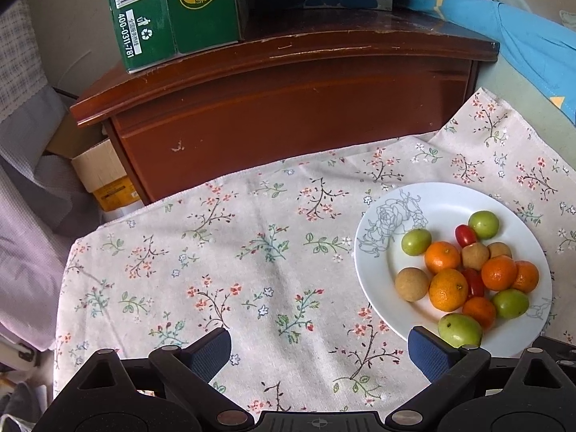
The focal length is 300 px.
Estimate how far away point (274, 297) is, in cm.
25.6
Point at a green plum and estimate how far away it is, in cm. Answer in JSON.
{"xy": [416, 241], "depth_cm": 25.8}
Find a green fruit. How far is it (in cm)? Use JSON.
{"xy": [485, 223], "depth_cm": 26.3}
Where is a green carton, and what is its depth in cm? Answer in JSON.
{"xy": [183, 19], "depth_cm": 17.4}
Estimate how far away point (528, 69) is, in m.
0.23
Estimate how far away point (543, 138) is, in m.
0.26
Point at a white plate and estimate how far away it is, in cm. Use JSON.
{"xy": [438, 207], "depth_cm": 30.7}
